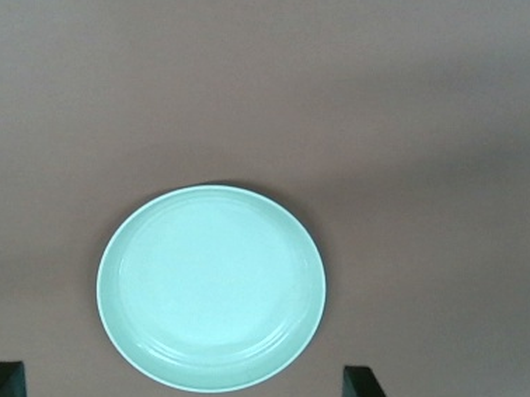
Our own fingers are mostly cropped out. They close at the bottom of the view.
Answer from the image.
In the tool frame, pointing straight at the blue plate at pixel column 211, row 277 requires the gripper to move down.
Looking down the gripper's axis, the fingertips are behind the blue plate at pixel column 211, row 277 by 12.7 inches.
